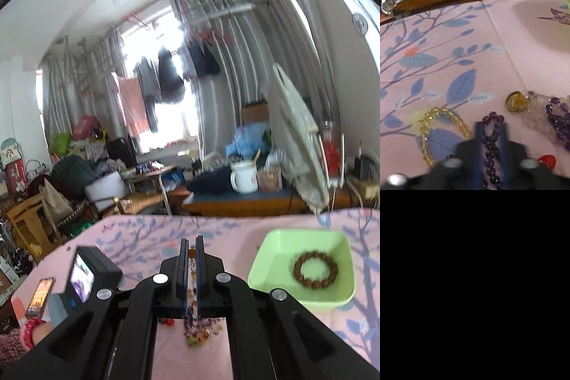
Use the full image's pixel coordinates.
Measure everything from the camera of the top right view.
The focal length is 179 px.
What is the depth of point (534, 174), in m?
0.07
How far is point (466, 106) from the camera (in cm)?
17.7
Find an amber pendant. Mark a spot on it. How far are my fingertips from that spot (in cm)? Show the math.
Where the fingertips would meet: at (489, 133), depth ≈ 13.1 cm
Amber pendant: at (516, 102), depth ≈ 16.8 cm
Ahead = object depth − fingertip depth = 16.8 − 13.1 = 3.7 cm
Right of the fingertips ≈ 2.5 cm
Down from the fingertips ≈ -2.1 cm
Straight-line distance = √(ahead² + right² + down²) = √(3.7² + 2.5² + (-2.1)²) = 4.9 cm
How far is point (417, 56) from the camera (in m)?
0.25
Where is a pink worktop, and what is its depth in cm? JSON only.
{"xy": [545, 55], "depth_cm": 21.6}
